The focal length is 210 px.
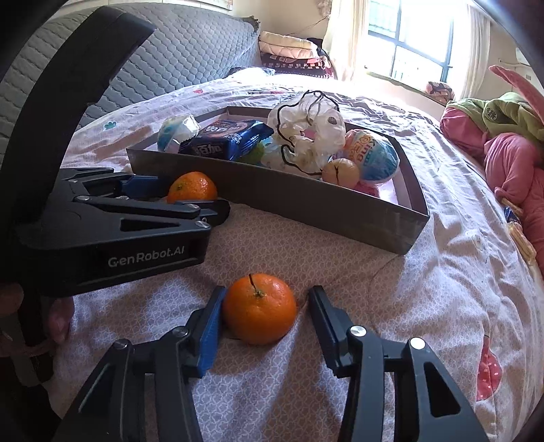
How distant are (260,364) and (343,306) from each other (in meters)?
0.06

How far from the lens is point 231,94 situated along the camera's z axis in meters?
0.47

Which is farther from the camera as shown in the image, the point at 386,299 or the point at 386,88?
the point at 386,88

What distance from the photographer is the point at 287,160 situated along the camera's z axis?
17.4cm

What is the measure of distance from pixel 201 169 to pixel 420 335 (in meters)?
0.20

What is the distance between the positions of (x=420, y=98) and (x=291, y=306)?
3.07 m

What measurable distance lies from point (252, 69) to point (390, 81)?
219.7 centimetres

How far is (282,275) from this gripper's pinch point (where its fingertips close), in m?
0.02

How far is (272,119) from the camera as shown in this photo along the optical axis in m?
0.19

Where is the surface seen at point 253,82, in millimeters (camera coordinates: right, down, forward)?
(-65, -601, 644)

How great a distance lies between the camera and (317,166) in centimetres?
17.5

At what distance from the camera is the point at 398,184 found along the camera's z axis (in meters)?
0.19

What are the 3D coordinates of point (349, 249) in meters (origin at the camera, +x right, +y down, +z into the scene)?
(0.054, 0.008, 0.137)

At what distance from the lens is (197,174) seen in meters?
0.14

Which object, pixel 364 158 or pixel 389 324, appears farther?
pixel 364 158

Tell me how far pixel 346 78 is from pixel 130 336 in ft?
8.95

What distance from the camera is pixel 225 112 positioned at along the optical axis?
1.084 feet

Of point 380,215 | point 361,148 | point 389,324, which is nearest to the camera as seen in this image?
point 389,324

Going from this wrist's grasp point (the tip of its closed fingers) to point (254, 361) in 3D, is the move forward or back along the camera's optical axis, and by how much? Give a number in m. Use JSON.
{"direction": "back", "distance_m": 0.039}

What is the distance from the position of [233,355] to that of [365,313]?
7.6 cm

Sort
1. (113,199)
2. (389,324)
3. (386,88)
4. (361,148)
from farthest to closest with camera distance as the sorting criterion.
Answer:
(386,88)
(361,148)
(389,324)
(113,199)

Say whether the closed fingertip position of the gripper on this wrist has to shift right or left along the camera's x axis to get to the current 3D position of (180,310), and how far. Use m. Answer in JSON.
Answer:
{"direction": "left", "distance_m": 0.052}

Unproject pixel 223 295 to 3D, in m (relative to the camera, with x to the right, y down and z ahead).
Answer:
(-0.024, 0.030, 0.104)

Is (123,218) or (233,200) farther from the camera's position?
(233,200)

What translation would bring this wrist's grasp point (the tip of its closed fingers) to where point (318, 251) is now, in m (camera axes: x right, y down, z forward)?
(0.031, -0.027, 0.006)

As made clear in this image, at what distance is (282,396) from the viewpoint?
0.253 feet

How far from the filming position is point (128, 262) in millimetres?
61
